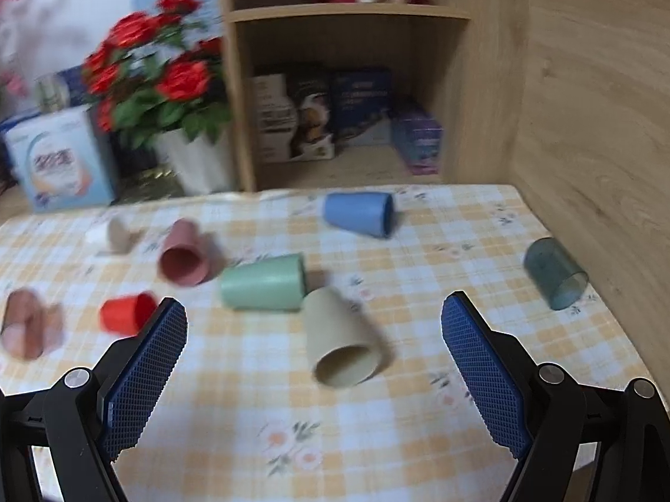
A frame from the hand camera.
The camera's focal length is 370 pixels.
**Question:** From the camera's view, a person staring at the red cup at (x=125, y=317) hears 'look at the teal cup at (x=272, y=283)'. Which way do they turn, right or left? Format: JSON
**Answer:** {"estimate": "right"}

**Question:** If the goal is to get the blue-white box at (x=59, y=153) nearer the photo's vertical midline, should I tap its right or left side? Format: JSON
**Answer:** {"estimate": "left"}

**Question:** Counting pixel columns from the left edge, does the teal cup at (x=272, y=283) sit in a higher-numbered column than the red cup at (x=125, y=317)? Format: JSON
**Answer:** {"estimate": "yes"}

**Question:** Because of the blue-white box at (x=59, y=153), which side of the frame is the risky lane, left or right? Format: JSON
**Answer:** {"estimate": "left"}

